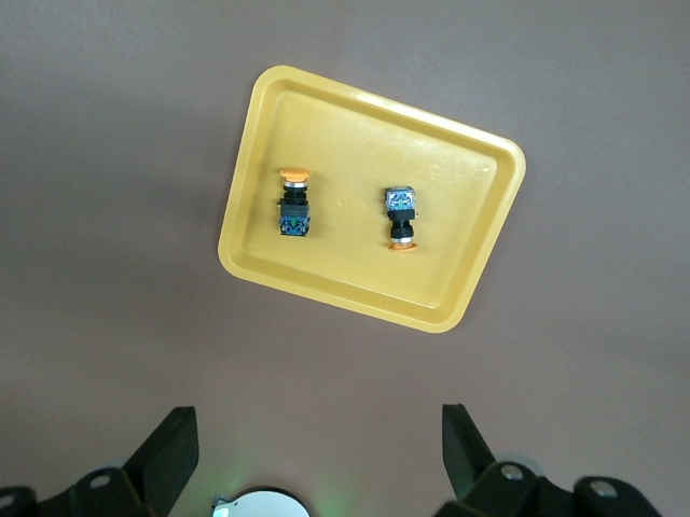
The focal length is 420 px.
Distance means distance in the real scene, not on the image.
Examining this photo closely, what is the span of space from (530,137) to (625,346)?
0.337 meters

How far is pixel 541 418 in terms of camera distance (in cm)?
63.4

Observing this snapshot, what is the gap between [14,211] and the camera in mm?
549

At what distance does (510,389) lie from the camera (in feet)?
2.032

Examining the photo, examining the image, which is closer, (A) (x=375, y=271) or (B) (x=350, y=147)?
(B) (x=350, y=147)

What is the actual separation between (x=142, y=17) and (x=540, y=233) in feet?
1.806

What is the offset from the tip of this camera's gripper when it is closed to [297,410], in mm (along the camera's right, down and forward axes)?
(-66, 171, 475)

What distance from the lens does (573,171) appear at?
519 millimetres

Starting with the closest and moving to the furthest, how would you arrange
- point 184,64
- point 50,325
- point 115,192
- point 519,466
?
1. point 519,466
2. point 184,64
3. point 115,192
4. point 50,325

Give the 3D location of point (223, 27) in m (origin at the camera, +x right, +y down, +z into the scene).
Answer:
(-0.143, -0.269, 0.477)

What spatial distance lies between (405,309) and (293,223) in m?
0.193

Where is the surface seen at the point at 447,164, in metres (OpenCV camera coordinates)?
(0.125, -0.120, 0.520)

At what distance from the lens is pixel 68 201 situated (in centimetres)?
54.4

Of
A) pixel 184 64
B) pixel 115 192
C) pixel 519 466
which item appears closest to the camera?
pixel 519 466

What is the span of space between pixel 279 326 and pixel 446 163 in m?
0.318

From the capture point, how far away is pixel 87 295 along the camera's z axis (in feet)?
1.921

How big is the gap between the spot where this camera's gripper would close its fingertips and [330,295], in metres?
0.395

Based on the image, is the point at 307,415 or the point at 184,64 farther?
the point at 307,415

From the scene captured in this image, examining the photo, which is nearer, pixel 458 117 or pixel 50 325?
pixel 458 117

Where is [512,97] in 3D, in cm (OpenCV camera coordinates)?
(19.7, -19.4, 49.4)

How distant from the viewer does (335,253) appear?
559 mm

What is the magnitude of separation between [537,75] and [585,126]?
0.286 feet

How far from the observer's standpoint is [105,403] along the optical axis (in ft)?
2.108

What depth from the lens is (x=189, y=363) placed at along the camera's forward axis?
2.023 ft

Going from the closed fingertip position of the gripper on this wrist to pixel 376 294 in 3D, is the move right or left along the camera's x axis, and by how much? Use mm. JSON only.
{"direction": "right", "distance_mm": 51}

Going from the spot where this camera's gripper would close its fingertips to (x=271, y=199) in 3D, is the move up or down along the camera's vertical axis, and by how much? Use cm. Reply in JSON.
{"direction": "up", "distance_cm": 13.8}

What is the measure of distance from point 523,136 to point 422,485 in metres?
0.557
